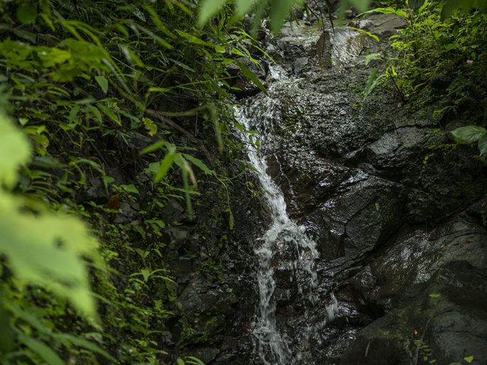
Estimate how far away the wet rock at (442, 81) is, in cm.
494.1
